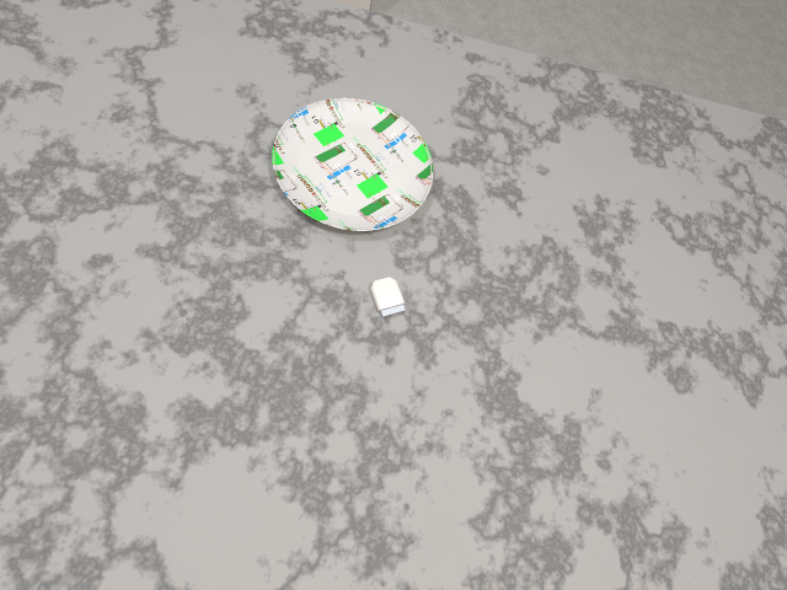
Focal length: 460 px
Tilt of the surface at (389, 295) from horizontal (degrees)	0
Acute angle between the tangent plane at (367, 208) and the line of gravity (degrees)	90
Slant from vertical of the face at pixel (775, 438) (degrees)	90
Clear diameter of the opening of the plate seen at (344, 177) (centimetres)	19.3
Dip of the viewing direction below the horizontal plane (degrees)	66
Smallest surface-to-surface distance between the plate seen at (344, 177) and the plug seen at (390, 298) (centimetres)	5.8
